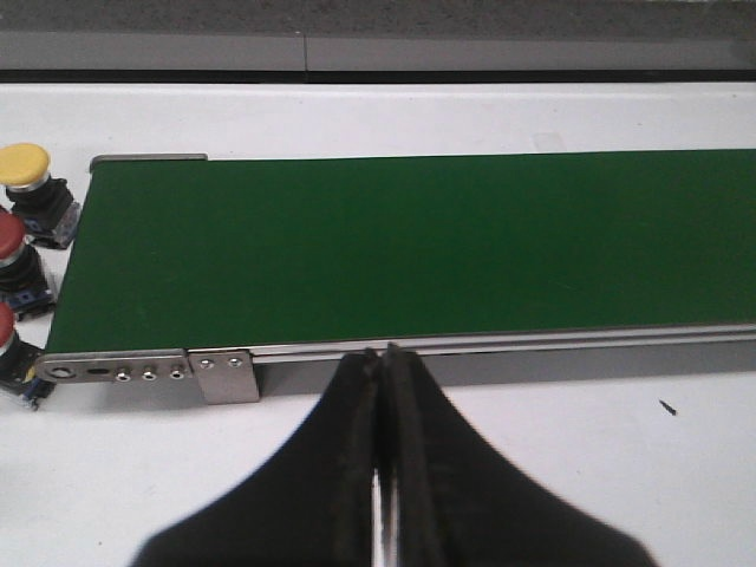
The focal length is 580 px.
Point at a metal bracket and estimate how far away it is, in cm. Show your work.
Position in the image: (225, 372)
Edge pixels: (196, 377), (254, 374)
Apparent span = √((254 - 196)² + (377 - 374)²) = 58 px
Real span ≈ 3.3 cm
Distance = focal length · real span / apparent span = 580 · 3.3 / 58 = 33.0 cm
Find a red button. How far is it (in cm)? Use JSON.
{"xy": [12, 227], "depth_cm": 35.7}
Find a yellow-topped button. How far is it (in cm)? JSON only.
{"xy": [25, 162], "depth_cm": 39.0}
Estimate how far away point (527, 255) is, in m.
0.376
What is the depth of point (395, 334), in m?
0.336
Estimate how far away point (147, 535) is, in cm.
32.8
